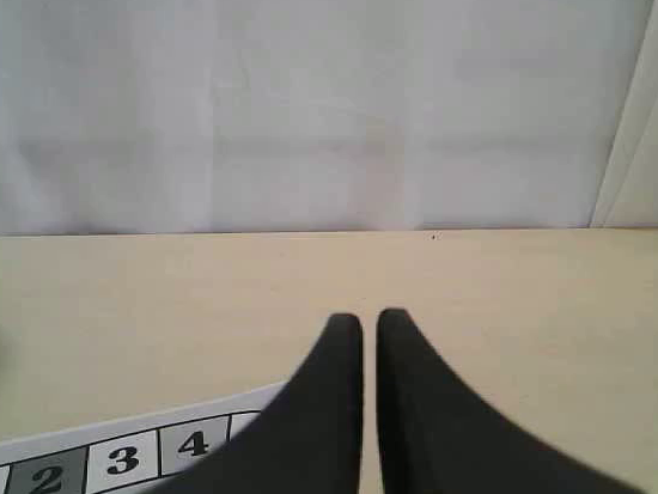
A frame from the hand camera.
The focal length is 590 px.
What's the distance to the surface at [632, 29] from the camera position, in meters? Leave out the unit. 0.621
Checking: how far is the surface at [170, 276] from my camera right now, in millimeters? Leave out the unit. 635
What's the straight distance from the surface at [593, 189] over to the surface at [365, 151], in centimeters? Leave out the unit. 28.7
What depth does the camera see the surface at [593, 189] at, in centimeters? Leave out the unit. 71.8
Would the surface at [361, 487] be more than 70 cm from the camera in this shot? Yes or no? No
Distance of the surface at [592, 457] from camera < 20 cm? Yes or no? No
